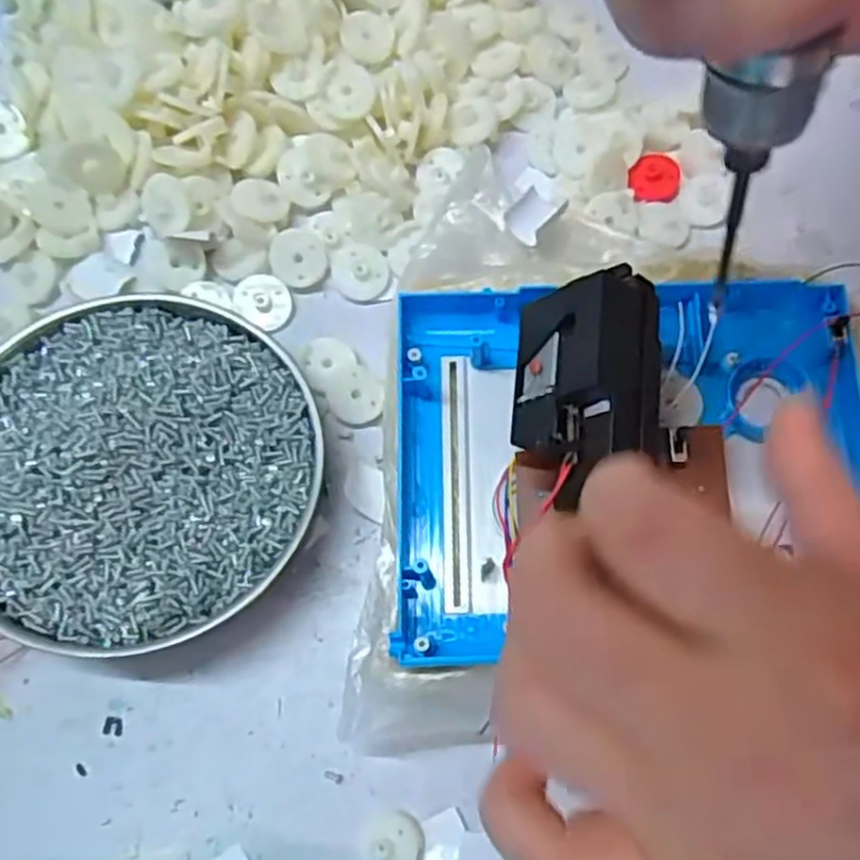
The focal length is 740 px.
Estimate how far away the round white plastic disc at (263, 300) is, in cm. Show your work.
Edge pixels: (233, 303), (294, 303)
Physical size ≈ 2.6 cm
Size in the image = 294 - 233 = 61 px
Depth = focal length × physical size / size in the image = 740 × 2.6 / 61 = 31.5 cm
